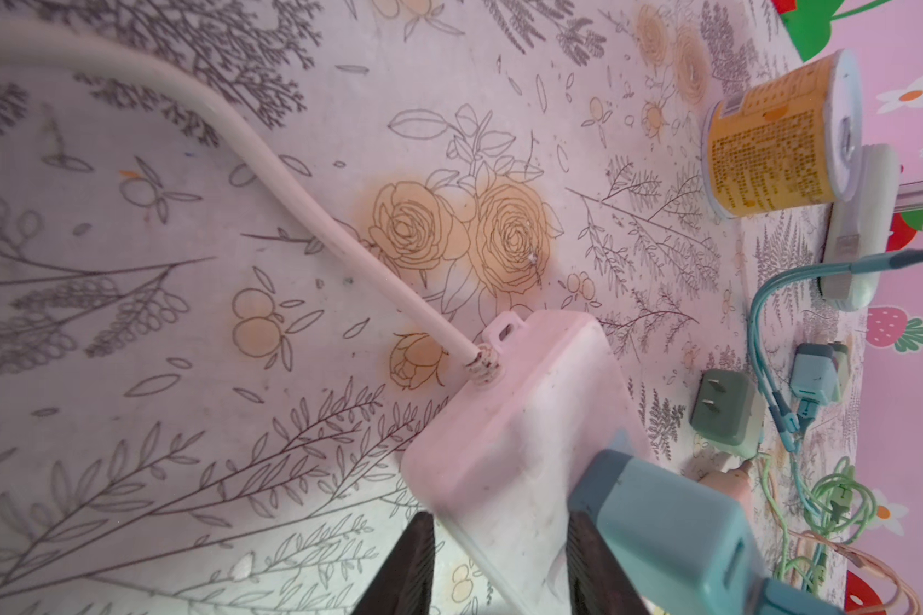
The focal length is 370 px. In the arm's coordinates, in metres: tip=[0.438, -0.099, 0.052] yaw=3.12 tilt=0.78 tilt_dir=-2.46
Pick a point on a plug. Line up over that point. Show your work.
Plug: at (664, 522)
Going straight down, the gripper lands at: (480, 519)
Offset right in the image ≈ 0.039 m
Offset up in the image ≈ -0.001 m
Image right, in the arm's axes = (cos(yaw), sin(yaw)) = (cos(3.12), sin(3.12)) = (-1.000, 0.022)
Image up, in the arm's axes = (-sin(yaw), cos(yaw)) = (-0.022, -1.000)
Move = offset right * image right + offset up * image up = 0.039 * (-1.000, 0.022) + (-0.001) * (-0.022, -1.000) = (-0.039, 0.002) m
Target = tip + move = (0.438, -0.099) + (-0.039, 0.002) = (0.399, -0.097) m
Length of the move = sqrt((-0.039)^2 + 0.002^2) = 0.039 m
Already lined up (within 0.02 m)? 0.039 >= 0.02, so no
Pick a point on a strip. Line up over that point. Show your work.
Strip: at (521, 410)
Going straight down, the gripper lands at: (480, 519)
Offset right in the image ≈ 0.013 m
Offset up in the image ≈ 0.026 m
Image right, in the arm's axes = (cos(yaw), sin(yaw)) = (cos(3.12), sin(3.12)) = (-1.000, 0.022)
Image up, in the arm's axes = (-sin(yaw), cos(yaw)) = (-0.022, -1.000)
Move = offset right * image right + offset up * image up = 0.013 * (-1.000, 0.022) + 0.026 * (-0.022, -1.000) = (-0.014, -0.026) m
Target = tip + move = (0.438, -0.099) + (-0.014, -0.026) = (0.424, -0.125) m
Length of the move = sqrt((-0.014)^2 + (-0.026)^2) = 0.030 m
Already lined up (within 0.02 m)? 0.030 >= 0.02, so no
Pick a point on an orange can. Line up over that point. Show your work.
Orange can: at (772, 142)
Going straight down, the gripper lands at: (480, 519)
Offset right in the image ≈ 0.185 m
Offset up in the image ≈ 0.143 m
Image right, in the arm's axes = (cos(yaw), sin(yaw)) = (cos(3.12), sin(3.12)) = (-1.000, 0.022)
Image up, in the arm's axes = (-sin(yaw), cos(yaw)) = (-0.022, -1.000)
Move = offset right * image right + offset up * image up = 0.185 * (-1.000, 0.022) + 0.143 * (-0.022, -1.000) = (-0.188, -0.139) m
Target = tip + move = (0.438, -0.099) + (-0.188, -0.139) = (0.250, -0.238) m
Length of the move = sqrt((-0.188)^2 + (-0.139)^2) = 0.234 m
Already lined up (within 0.02 m)? 0.234 >= 0.02, so no
